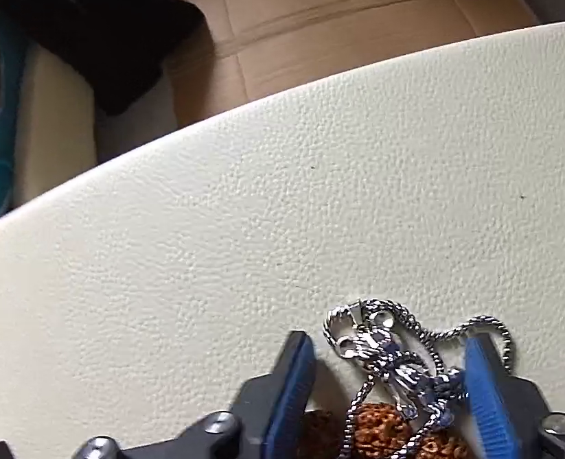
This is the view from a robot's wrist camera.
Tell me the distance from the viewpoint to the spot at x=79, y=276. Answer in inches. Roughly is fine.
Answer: 6 inches.
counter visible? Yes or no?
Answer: Yes.
